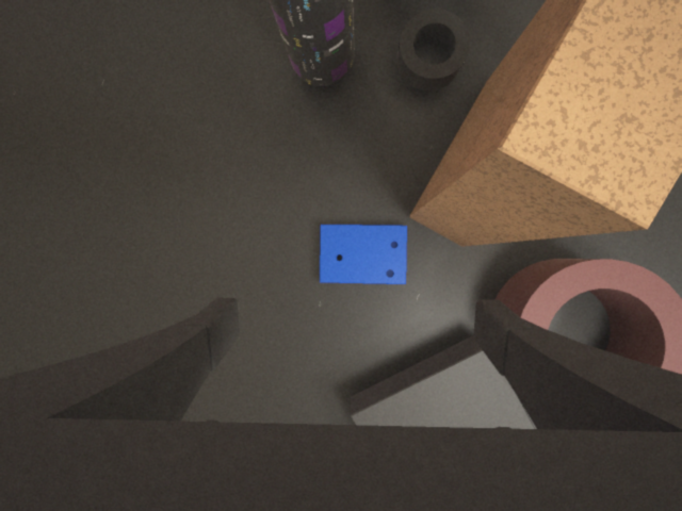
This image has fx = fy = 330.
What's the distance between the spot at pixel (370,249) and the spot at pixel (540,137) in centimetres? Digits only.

17.7

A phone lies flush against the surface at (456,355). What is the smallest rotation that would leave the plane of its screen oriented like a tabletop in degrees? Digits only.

90

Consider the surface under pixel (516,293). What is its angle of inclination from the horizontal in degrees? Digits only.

90

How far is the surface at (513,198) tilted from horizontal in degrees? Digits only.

90

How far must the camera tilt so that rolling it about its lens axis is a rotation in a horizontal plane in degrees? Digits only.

3

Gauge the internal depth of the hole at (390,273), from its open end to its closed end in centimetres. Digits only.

0.6

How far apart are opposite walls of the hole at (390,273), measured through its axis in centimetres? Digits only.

0.7

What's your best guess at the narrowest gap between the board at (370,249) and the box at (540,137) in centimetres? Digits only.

0.8

